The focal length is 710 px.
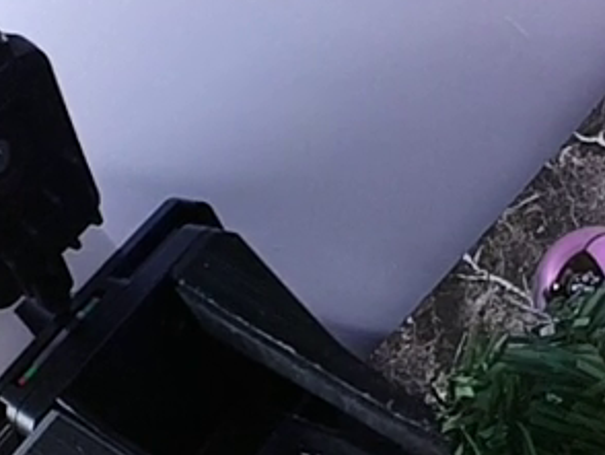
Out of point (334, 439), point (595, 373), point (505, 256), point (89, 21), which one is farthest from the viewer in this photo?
point (505, 256)

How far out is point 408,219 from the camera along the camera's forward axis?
69.5 centimetres

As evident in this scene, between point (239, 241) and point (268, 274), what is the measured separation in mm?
13

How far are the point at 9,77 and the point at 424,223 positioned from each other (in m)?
0.606

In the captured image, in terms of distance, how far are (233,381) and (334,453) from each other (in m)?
0.034

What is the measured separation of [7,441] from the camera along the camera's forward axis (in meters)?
0.155

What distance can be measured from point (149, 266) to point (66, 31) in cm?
47.3

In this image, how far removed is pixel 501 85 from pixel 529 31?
60 mm

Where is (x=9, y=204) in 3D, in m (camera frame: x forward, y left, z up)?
(0.132, 0.058, 0.005)

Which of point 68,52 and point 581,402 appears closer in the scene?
point 581,402

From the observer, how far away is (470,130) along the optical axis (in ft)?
2.187

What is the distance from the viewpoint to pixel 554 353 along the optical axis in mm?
153

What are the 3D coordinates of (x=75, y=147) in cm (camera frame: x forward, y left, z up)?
(14.3, 4.8, 1.7)

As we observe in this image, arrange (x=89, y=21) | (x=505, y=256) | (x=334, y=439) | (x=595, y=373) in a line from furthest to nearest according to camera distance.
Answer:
(x=505, y=256) > (x=89, y=21) > (x=334, y=439) > (x=595, y=373)

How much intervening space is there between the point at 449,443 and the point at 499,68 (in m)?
0.565

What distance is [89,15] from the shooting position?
1.896ft

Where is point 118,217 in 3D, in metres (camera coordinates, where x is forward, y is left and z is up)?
(0.652, 0.174, 0.010)

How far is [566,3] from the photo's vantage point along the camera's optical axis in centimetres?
63.1

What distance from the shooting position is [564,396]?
0.150 m

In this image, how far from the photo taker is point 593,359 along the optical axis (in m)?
0.151

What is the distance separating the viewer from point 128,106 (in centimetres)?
61.4

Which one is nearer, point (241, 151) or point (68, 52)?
point (68, 52)

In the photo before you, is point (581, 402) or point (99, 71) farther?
point (99, 71)
